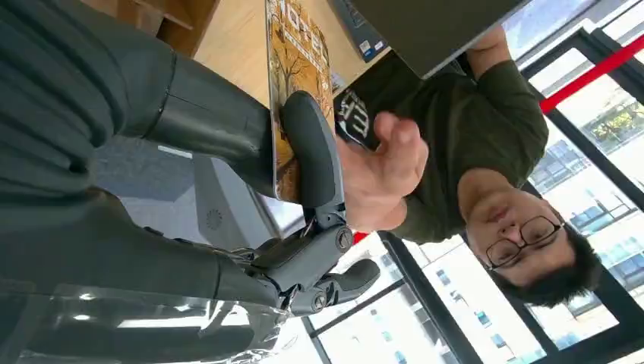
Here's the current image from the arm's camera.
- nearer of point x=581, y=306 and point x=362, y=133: point x=362, y=133
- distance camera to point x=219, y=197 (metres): 1.38
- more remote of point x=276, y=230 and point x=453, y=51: point x=276, y=230
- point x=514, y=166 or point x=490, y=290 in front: point x=514, y=166
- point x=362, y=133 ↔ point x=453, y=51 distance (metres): 0.67
